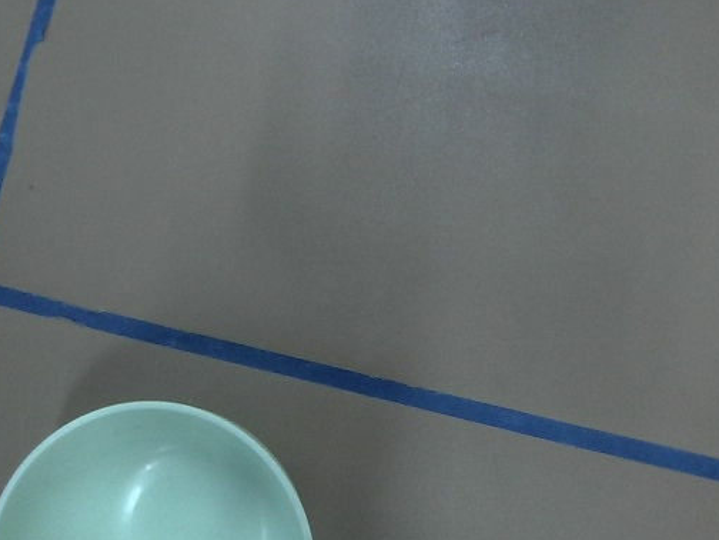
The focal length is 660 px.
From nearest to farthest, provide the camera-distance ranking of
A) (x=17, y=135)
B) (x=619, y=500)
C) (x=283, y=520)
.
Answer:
(x=283, y=520) < (x=619, y=500) < (x=17, y=135)

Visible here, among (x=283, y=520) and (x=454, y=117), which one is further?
(x=454, y=117)

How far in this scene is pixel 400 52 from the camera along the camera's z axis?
32.6 cm

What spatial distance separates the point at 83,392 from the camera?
0.324 metres

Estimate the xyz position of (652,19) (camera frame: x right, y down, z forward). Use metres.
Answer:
(0.144, -0.123, 0.322)

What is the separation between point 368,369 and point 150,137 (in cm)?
15.9

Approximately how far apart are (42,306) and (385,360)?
17.2 centimetres

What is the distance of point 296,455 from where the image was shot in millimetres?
319

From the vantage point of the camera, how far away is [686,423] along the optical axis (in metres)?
0.312

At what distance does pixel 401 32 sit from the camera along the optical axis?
32.6 centimetres

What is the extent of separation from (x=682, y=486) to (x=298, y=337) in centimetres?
19.1

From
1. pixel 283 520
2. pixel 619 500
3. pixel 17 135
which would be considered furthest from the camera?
pixel 17 135

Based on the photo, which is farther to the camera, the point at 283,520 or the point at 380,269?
the point at 380,269

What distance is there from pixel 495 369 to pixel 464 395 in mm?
19

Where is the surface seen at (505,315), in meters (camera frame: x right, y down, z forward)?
(0.070, 0.021, 0.318)

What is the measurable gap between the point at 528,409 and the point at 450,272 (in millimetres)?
74

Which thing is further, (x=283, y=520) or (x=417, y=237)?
(x=417, y=237)

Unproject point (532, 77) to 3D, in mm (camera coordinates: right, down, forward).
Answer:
(85, -95, 322)

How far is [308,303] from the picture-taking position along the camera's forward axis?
1.055 feet

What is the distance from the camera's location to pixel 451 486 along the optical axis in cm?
31.5

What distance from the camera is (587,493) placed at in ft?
1.025

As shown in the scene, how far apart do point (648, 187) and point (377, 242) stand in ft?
0.436

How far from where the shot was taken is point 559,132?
1.052 feet
